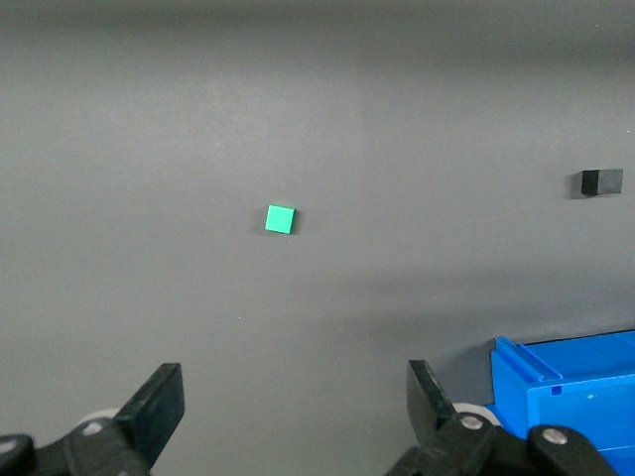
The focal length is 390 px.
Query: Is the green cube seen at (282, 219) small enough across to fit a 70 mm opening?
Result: Yes.
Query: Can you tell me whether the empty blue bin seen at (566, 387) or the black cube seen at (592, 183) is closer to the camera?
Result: The empty blue bin.
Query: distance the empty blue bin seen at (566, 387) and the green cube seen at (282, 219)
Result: 427 mm.
